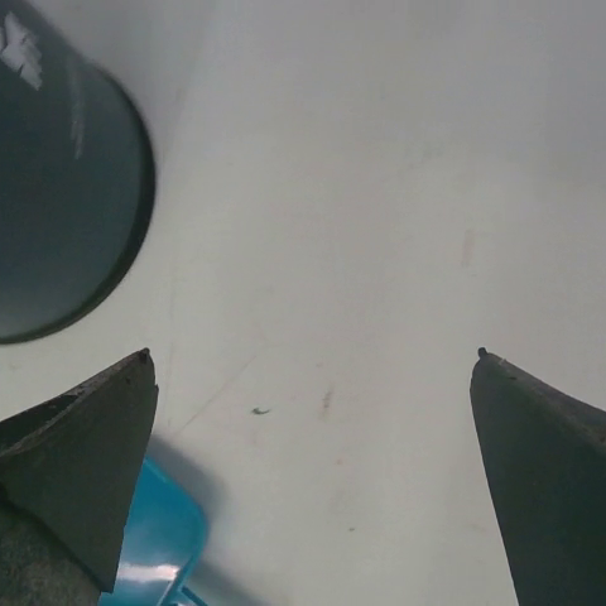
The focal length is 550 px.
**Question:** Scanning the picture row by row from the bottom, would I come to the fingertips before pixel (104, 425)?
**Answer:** no

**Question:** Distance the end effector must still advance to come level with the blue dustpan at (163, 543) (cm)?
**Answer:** 2.3 centimeters

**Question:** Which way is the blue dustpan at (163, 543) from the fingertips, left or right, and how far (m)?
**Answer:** 0.103 meters to the left

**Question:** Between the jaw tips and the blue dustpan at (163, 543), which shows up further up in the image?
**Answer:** the jaw tips

